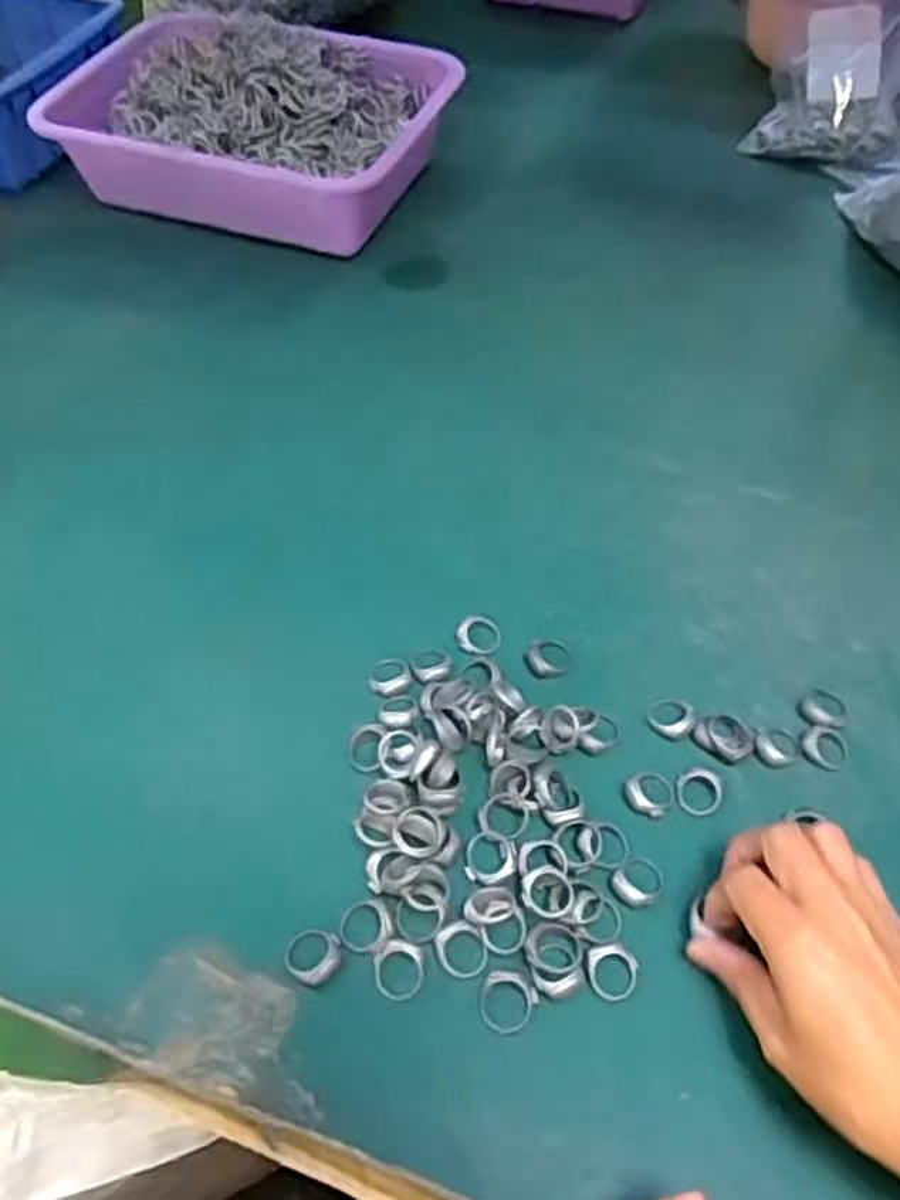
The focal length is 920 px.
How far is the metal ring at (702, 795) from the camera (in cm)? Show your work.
Edge pixels: (699, 767), (699, 818)
Physical size: about 2.5 cm
Size in pixels = 818 - 767 = 51 px
Depth = focal length * physical size / size in pixels = 920 * 2.5 / 51 = 45.1 cm
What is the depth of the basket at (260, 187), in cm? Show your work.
Edge pixels: (52, 87), (423, 171)
Physical size: about 32.0 cm
Size in pixels = sqrt((423 - 52)^2 + (171 - 87)^2) = 380 px
Depth = focal length * physical size / size in pixels = 920 * 32.0 / 380 = 77.5 cm
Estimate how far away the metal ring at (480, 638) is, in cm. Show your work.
Edge pixels: (455, 635), (500, 635)
Physical size: about 2.5 cm
Size in pixels = 500 - 455 = 45 px
Depth = focal length * physical size / size in pixels = 920 * 2.5 / 45 = 51.1 cm
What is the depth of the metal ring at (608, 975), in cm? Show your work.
Edge pixels: (612, 943), (612, 1002)
Physical size: about 2.6 cm
Size in pixels = 1002 - 943 = 59 px
Depth = focal length * physical size / size in pixels = 920 * 2.6 / 59 = 40.5 cm
